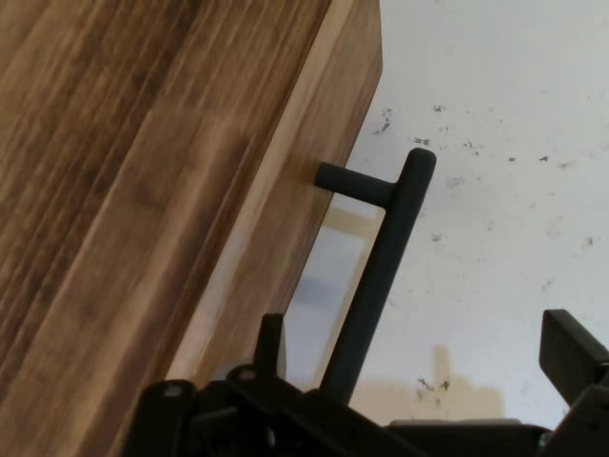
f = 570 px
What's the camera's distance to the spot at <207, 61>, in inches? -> 9.7 in
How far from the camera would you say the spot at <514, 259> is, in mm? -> 337 mm
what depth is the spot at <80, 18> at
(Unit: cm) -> 26.7 cm
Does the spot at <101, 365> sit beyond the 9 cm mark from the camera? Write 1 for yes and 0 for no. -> 1
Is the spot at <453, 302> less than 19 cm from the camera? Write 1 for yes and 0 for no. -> 0
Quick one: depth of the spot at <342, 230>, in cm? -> 36.3 cm
